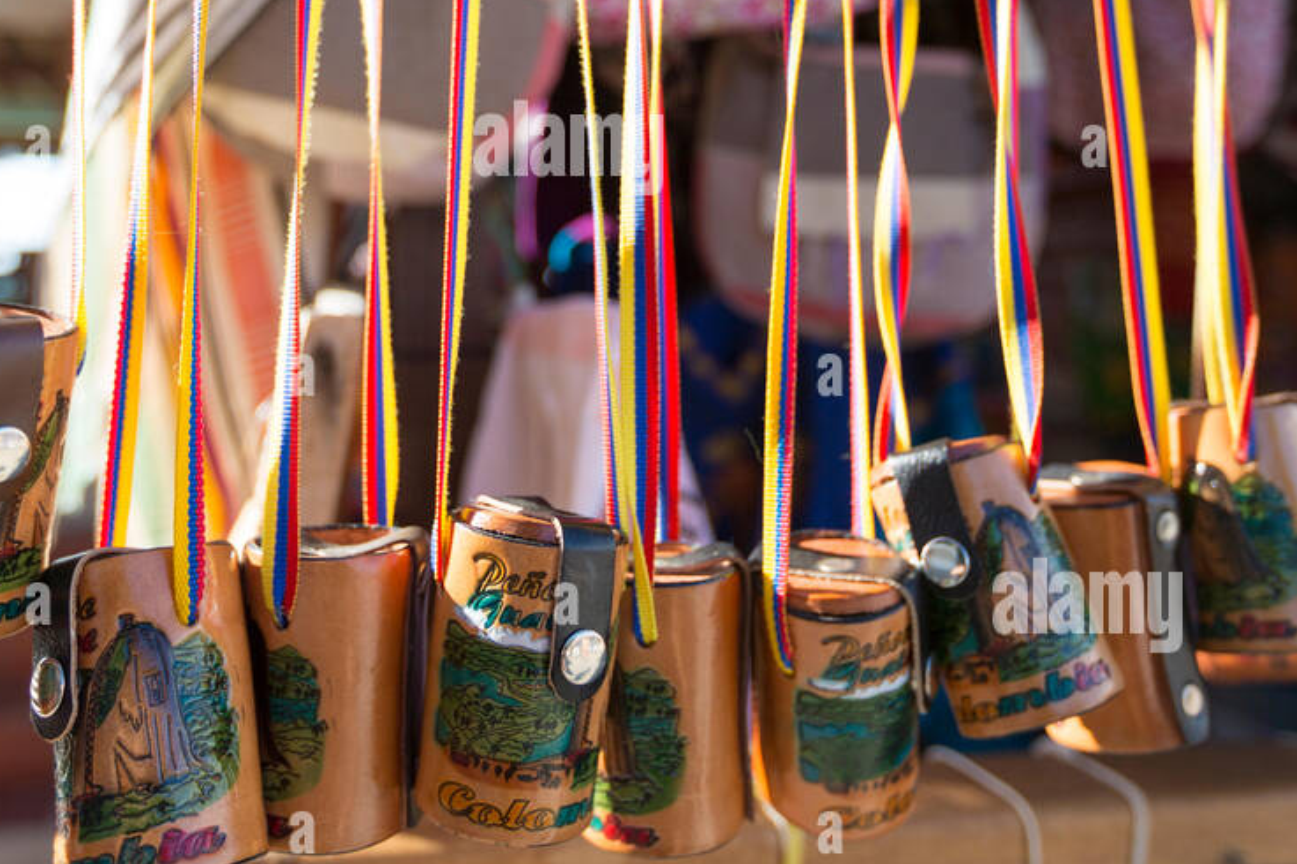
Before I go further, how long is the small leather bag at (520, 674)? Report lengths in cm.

The span of the small leather bag at (520, 674) along its longest direction is 7.5 cm.

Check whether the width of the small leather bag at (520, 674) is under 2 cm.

No.

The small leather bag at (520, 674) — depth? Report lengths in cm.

The depth of the small leather bag at (520, 674) is 33.5 cm.

